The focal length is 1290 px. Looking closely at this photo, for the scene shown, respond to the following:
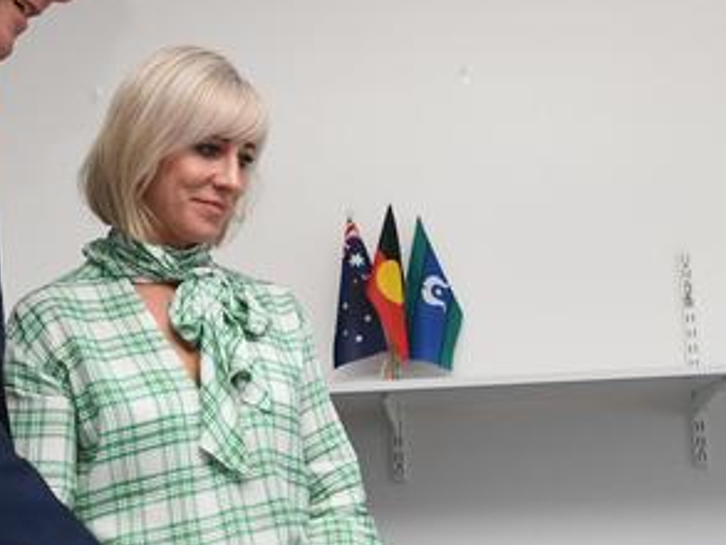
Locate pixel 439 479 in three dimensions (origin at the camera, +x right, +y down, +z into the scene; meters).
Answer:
(0.17, 0.46, 2.89)

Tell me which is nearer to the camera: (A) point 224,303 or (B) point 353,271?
(A) point 224,303

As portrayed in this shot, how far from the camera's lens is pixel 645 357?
113 inches

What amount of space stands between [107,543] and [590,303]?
5.36ft

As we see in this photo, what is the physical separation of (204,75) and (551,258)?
142cm

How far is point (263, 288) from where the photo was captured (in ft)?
5.76

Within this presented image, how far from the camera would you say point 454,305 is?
2.87 metres

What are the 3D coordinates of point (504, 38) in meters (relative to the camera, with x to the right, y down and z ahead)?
(0.34, -0.56, 3.05)

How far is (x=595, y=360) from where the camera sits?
9.47ft

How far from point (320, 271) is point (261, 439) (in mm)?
1414

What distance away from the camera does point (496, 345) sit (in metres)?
2.91

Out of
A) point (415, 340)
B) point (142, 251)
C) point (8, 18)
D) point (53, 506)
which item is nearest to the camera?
point (53, 506)

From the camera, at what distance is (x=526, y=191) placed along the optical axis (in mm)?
2962

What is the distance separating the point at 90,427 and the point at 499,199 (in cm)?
161

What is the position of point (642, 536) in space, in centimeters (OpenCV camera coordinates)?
(62, 58, 284)

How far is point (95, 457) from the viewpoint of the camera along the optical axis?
60.0 inches

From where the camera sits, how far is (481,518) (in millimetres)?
2870

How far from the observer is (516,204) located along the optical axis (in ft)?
9.70

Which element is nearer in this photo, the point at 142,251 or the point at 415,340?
the point at 142,251

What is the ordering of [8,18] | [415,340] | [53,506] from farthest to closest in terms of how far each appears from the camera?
1. [415,340]
2. [8,18]
3. [53,506]

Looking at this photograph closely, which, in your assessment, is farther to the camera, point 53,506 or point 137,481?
point 137,481

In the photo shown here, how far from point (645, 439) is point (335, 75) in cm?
111

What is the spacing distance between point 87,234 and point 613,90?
1.28 metres
